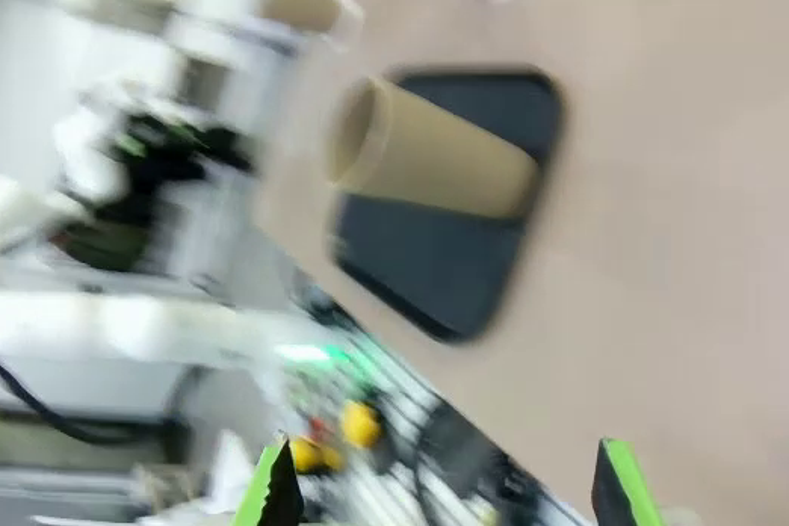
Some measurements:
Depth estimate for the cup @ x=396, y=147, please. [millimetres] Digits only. 359
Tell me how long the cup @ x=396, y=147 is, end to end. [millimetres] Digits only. 169
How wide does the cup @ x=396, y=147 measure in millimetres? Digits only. 73
